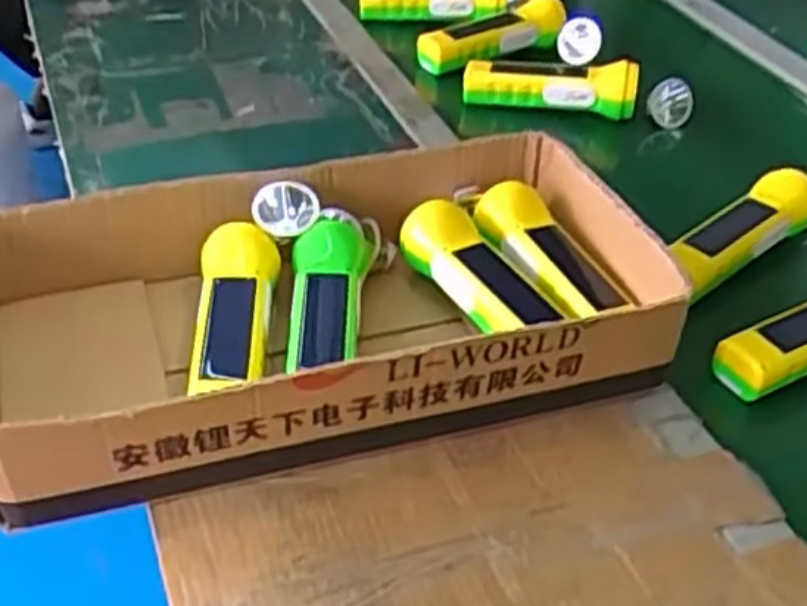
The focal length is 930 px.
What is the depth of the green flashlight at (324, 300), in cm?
63.2
